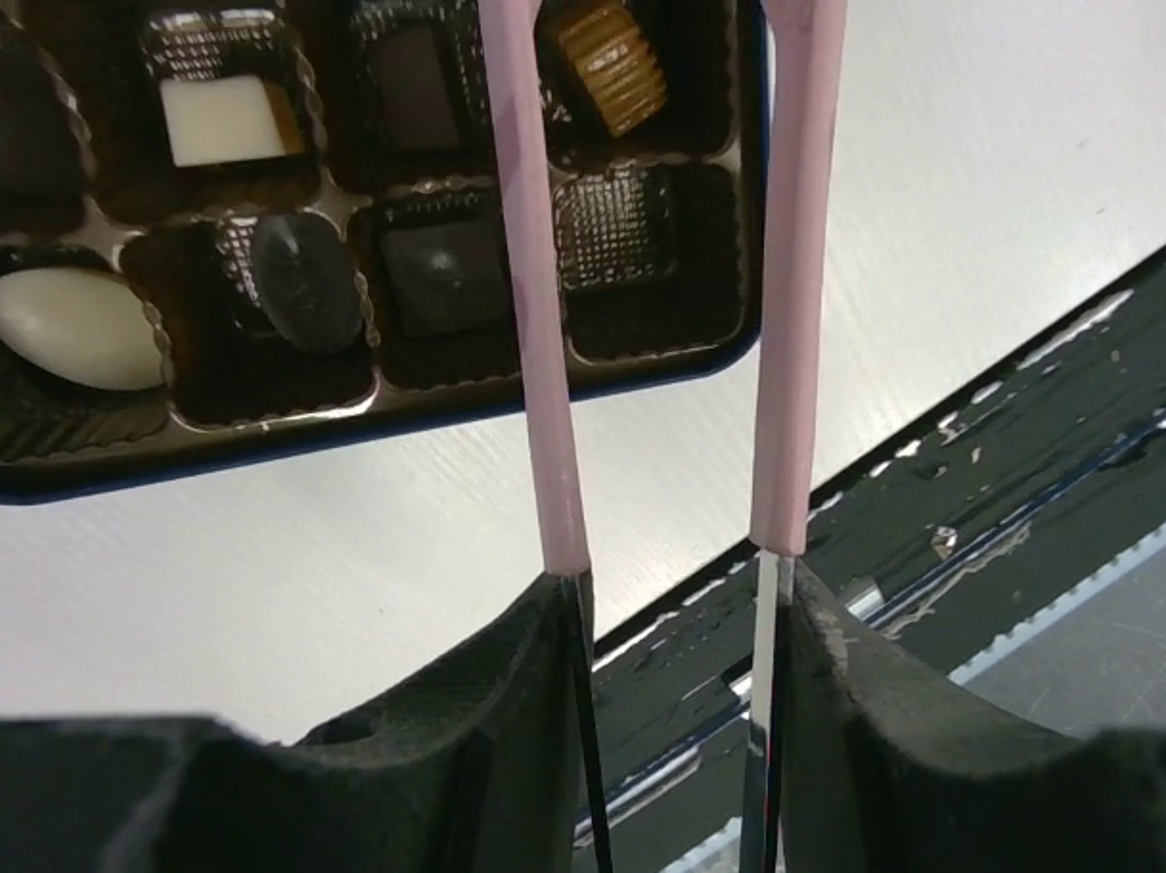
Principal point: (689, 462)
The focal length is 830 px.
Estimate the offset from the camera to the white square in centimeters, expressed along x right, y down, z forward.
(-9.3, -6.8, 16.4)
I need the 3D location of the brown gridded liner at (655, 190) in the camera's coordinate frame (x right, y down, z forward). What is it in centimeters?
(-0.8, -6.9, 21.0)
